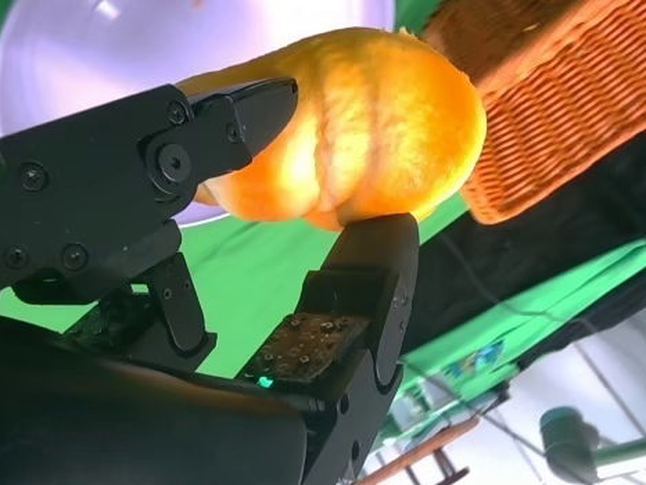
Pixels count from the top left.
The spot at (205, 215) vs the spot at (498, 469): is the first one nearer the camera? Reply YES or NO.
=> YES.
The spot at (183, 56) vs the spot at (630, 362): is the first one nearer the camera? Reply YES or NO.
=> YES.
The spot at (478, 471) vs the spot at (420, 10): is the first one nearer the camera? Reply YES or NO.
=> NO.
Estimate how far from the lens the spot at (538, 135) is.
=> About 416 millimeters.
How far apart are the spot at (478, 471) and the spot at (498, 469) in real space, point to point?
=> About 67 millimeters.
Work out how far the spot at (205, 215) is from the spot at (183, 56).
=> About 117 millimeters.
